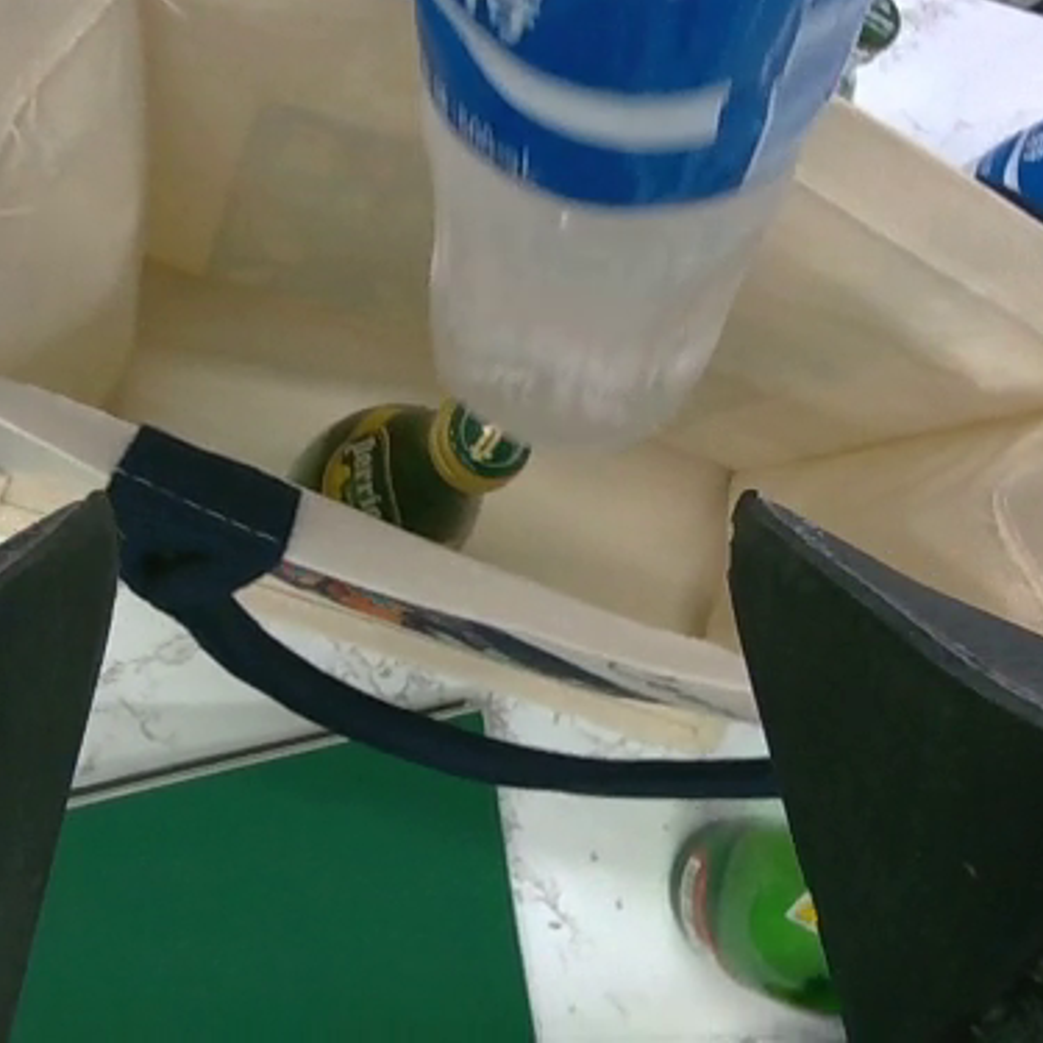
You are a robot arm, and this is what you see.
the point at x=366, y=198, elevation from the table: 4.6 inches
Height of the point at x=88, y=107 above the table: 8.1 inches
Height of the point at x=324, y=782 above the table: 0.9 inches
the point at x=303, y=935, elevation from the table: 1.0 inches
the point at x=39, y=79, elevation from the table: 8.8 inches
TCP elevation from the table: 12.7 inches
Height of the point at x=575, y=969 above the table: 0.0 inches
